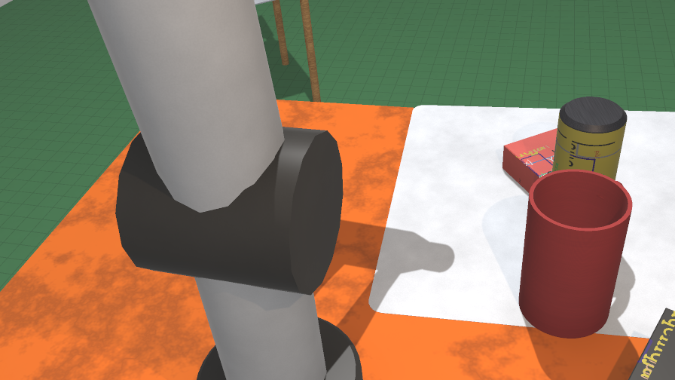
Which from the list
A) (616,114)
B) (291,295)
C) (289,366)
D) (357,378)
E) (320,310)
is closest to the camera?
(291,295)

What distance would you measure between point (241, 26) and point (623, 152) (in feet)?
1.819

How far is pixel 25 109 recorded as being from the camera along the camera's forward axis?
8.731 feet

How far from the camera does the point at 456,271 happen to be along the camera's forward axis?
2.035ft

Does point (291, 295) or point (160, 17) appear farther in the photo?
point (291, 295)

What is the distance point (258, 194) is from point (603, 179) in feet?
0.981

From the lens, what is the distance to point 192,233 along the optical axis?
0.368 metres

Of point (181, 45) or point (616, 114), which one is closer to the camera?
point (181, 45)

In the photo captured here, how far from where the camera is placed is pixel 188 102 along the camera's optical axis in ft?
1.028

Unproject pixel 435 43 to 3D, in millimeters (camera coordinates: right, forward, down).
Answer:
(399, 2778, -594)

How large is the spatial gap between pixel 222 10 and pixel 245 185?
0.096 metres

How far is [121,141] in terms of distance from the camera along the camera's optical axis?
2411 millimetres

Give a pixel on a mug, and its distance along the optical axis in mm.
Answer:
(572, 255), 496 mm

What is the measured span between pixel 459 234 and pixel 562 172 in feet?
0.488

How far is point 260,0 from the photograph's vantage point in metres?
2.153

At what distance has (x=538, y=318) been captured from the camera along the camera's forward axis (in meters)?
0.553

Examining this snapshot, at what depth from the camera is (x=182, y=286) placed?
25.13 inches

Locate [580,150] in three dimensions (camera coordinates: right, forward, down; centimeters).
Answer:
(19.9, 56.0, -3.2)
